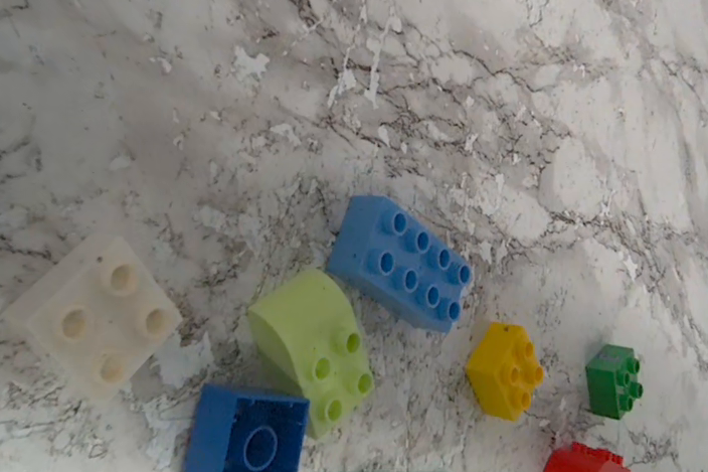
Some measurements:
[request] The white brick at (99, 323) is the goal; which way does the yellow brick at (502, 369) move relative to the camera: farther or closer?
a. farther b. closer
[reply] b.
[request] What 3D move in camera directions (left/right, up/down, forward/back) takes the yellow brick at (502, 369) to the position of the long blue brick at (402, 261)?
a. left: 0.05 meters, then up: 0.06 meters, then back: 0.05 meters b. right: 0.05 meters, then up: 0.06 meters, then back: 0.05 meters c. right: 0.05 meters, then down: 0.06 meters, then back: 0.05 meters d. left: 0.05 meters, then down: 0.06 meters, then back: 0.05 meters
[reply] a.
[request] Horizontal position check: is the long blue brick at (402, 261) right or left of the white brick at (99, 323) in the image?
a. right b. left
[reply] a.
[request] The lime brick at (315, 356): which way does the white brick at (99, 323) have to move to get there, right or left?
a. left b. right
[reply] b.
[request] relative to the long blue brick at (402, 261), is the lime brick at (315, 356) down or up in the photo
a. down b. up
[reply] a.
